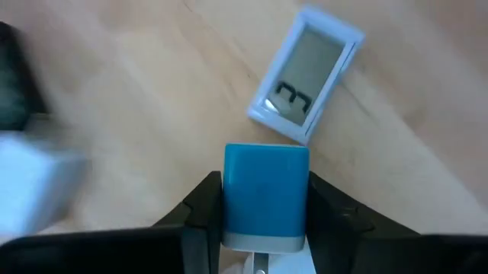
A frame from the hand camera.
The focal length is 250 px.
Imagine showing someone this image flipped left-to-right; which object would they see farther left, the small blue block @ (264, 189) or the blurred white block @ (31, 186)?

the small blue block

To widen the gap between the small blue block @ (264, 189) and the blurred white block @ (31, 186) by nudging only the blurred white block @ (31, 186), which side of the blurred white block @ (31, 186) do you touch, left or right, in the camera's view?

right

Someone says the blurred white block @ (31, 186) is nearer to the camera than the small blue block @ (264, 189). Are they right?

no

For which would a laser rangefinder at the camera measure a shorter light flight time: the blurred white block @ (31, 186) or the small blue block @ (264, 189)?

the small blue block

